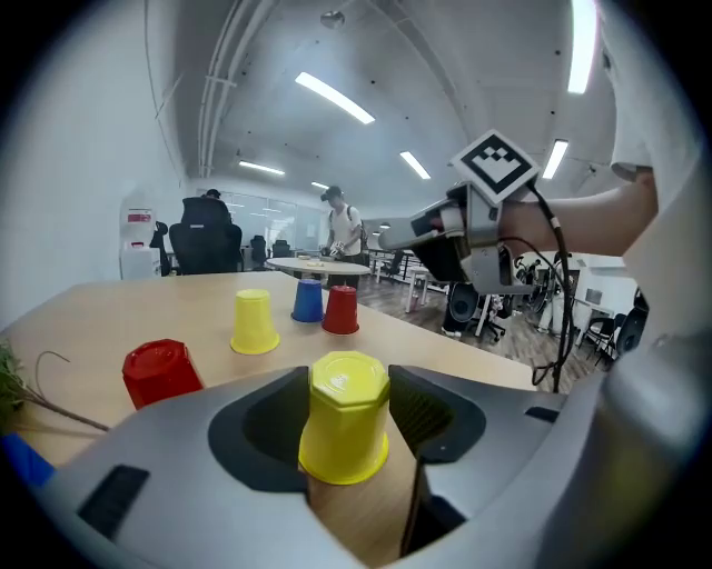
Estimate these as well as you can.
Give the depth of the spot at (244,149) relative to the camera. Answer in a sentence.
That's 3.33 m.

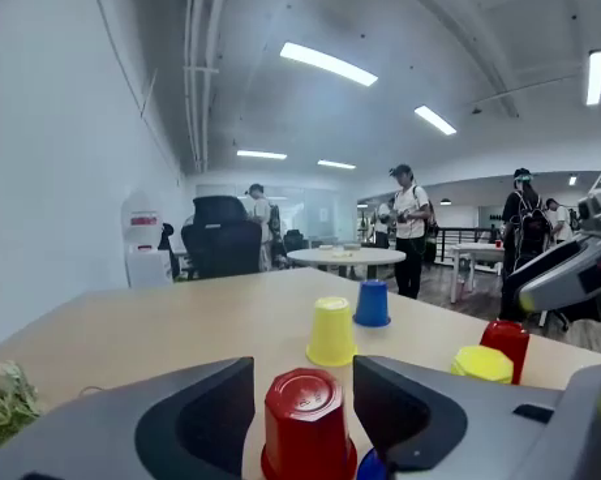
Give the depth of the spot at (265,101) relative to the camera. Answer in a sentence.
That's 3.69 m.

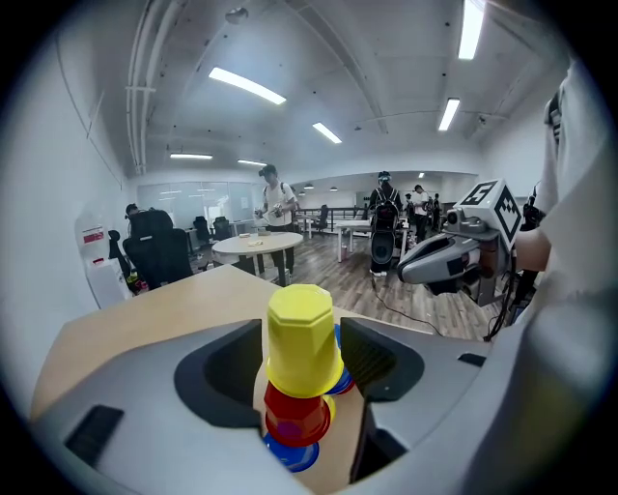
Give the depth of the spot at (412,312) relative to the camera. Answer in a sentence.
That's 1.28 m.

